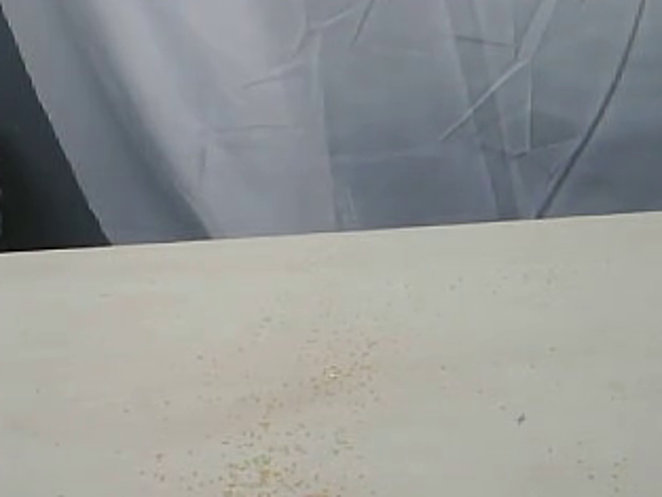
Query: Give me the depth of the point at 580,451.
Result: Roughly 48.2 cm.
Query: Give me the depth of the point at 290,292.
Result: Roughly 65.6 cm.
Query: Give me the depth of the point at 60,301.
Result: Roughly 66.8 cm.
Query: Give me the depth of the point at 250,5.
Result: Roughly 84.4 cm.
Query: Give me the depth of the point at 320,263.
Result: Roughly 69.3 cm.
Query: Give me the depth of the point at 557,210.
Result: Roughly 90.7 cm.
